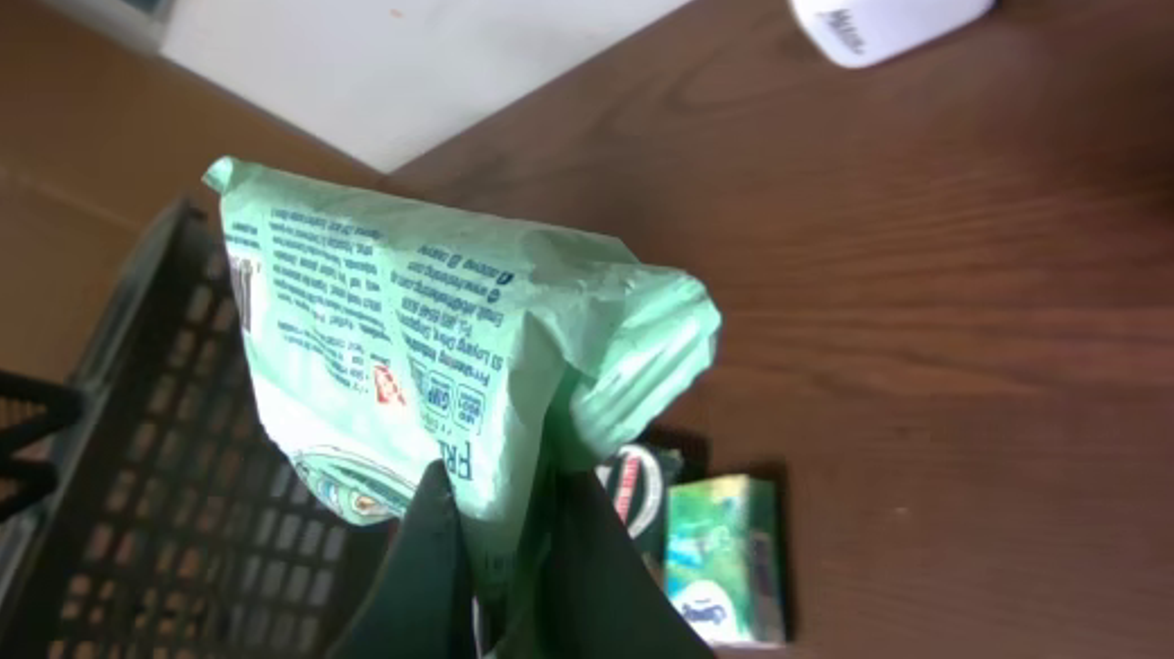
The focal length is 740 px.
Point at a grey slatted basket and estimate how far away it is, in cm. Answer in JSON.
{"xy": [184, 558], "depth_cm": 54.3}
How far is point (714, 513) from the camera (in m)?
0.36
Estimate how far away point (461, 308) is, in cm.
8.8
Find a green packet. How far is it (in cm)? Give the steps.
Pixel: (725, 592)
Edges: (663, 566), (776, 560)
Apparent span = √((776 − 663)² + (566 − 560)²) = 113 px
Real span ≈ 5.4 cm
Depth = focal length × real span ÷ apparent span = 740 × 5.4 ÷ 113 = 35.4 cm
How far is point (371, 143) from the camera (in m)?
1.05
